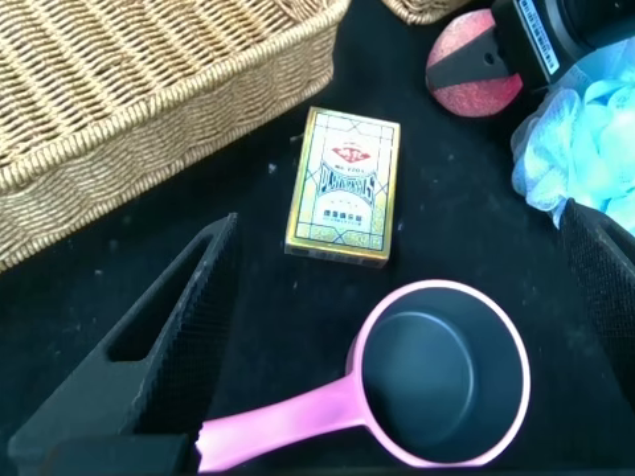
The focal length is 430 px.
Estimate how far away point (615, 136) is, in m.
0.23
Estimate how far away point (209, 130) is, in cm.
25.2
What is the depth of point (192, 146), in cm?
25.1
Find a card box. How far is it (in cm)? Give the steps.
Location: (343, 185)
Edges: (296, 179), (395, 195)
Apparent span = √((395 − 296)² + (195 − 179)²) = 100 px
Physical span ≈ 6.1 cm
Distance from the camera = focal length × physical span ÷ apparent span = 430 × 6.1 ÷ 100 = 26.2 cm
